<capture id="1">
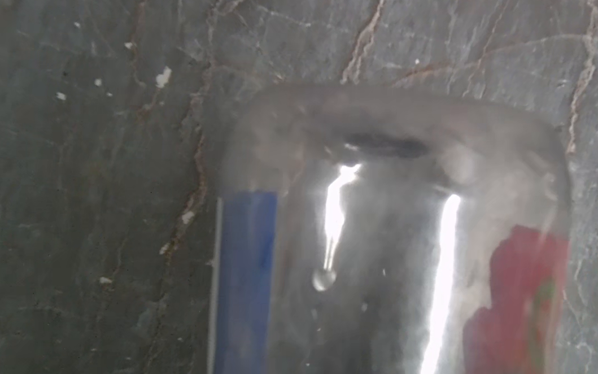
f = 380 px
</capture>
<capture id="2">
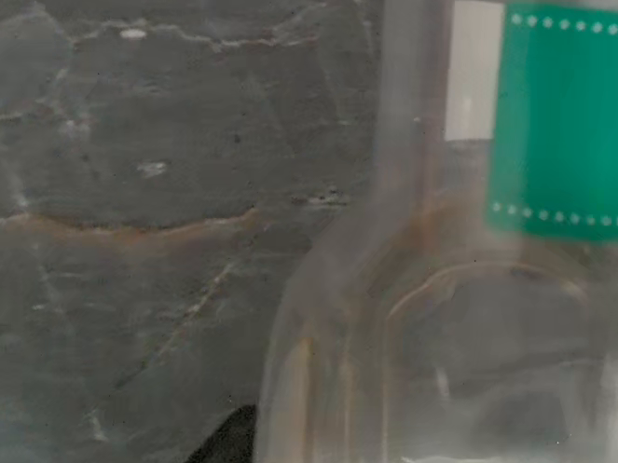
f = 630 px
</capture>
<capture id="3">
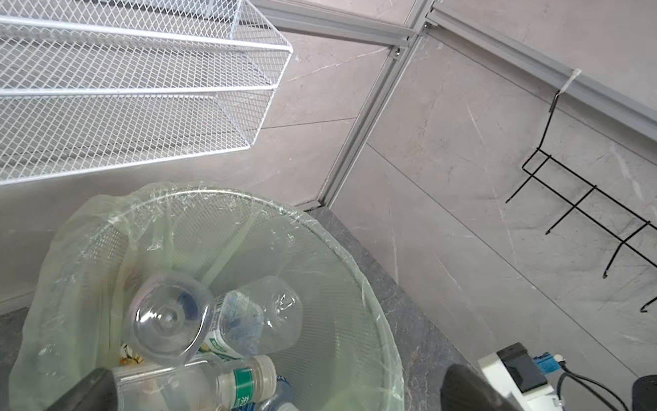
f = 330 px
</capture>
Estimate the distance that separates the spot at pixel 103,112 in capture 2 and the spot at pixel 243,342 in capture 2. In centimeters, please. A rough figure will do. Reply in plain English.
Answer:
Straight-line distance, the spot at pixel 103,112 in capture 2 to the spot at pixel 243,342 in capture 2: 4 cm.
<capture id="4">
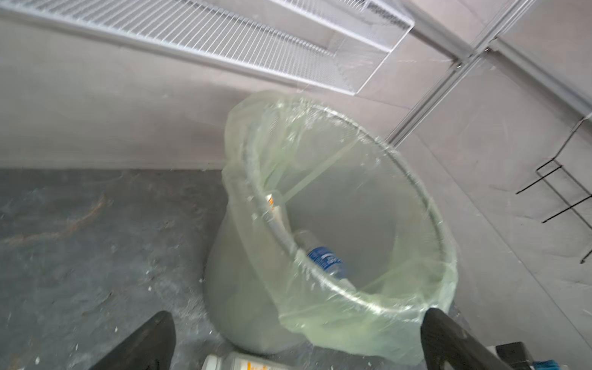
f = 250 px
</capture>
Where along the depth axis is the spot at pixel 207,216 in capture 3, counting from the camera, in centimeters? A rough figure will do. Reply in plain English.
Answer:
The photo places the spot at pixel 207,216 in capture 3 at a depth of 34 cm.
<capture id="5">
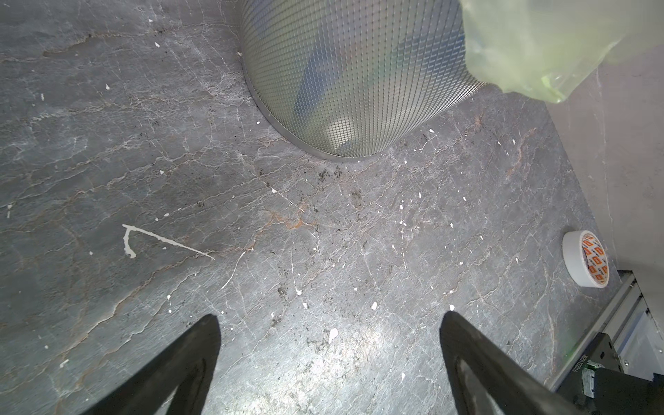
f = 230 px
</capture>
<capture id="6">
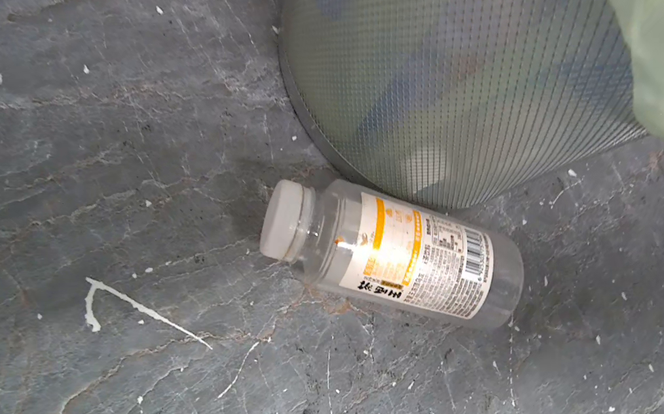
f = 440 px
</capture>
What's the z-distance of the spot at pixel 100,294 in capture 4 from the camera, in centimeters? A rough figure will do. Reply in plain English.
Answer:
The spot at pixel 100,294 in capture 4 appears at a camera distance of 35 cm.
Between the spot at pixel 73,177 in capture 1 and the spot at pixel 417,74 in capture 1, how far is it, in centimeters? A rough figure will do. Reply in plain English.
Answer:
The Euclidean distance from the spot at pixel 417,74 in capture 1 to the spot at pixel 73,177 in capture 1 measures 11 cm.
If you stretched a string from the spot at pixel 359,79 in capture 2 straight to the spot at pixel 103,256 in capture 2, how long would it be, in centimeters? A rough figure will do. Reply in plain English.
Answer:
The distance separating the spot at pixel 359,79 in capture 2 and the spot at pixel 103,256 in capture 2 is roughly 5 cm.
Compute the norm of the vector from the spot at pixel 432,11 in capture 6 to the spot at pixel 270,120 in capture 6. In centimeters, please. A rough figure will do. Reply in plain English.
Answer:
The actual distance between the spot at pixel 432,11 in capture 6 and the spot at pixel 270,120 in capture 6 is close to 14 cm.
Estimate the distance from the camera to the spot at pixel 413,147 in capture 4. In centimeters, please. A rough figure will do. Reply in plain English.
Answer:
The depth of the spot at pixel 413,147 in capture 4 is 83 cm.
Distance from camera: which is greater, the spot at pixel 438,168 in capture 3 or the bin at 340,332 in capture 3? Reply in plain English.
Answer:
For the spot at pixel 438,168 in capture 3 versus the bin at 340,332 in capture 3, the deeper object is the spot at pixel 438,168 in capture 3.
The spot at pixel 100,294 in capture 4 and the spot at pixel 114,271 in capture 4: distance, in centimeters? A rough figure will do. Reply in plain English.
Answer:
A straight line from the spot at pixel 100,294 in capture 4 to the spot at pixel 114,271 in capture 4 would be 3 cm long.
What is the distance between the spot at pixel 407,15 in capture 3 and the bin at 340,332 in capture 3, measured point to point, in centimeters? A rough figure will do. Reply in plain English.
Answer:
The straight-line distance between the spot at pixel 407,15 in capture 3 and the bin at 340,332 in capture 3 is 58 cm.
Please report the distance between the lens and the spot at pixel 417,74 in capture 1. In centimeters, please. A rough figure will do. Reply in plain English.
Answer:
The spot at pixel 417,74 in capture 1 has a depth from the camera of 11 cm.
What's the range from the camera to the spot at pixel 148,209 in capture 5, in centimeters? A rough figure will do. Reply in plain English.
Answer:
Measured from the camera, the spot at pixel 148,209 in capture 5 is 19 cm away.
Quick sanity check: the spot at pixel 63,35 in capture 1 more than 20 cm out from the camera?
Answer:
No.
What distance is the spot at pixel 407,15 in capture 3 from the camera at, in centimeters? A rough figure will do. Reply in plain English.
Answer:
The depth of the spot at pixel 407,15 in capture 3 is 67 cm.
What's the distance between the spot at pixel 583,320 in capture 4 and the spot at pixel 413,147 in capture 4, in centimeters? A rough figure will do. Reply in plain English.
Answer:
The distance from the spot at pixel 583,320 in capture 4 to the spot at pixel 413,147 in capture 4 is 53 cm.
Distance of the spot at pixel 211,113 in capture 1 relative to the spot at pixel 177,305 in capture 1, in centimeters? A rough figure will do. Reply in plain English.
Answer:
The distance from the spot at pixel 177,305 in capture 1 to the spot at pixel 211,113 in capture 1 is 6 cm.
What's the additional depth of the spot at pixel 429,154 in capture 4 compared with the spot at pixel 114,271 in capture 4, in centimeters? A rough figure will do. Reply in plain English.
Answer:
The depth gap between the spot at pixel 114,271 in capture 4 and the farther spot at pixel 429,154 in capture 4 is 41 cm.
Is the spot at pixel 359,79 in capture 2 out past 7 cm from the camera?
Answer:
Yes.
